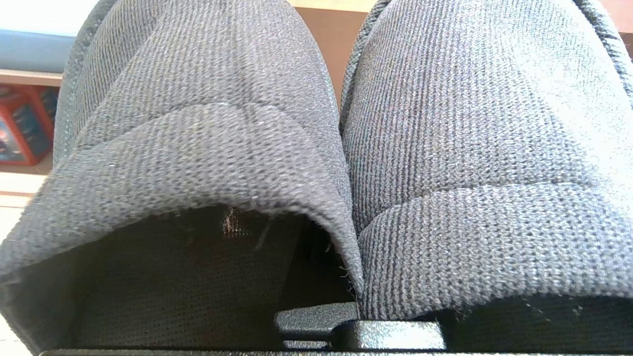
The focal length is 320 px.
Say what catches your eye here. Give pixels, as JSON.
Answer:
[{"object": "slippers", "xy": [337, 150]}]

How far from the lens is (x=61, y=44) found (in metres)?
0.648
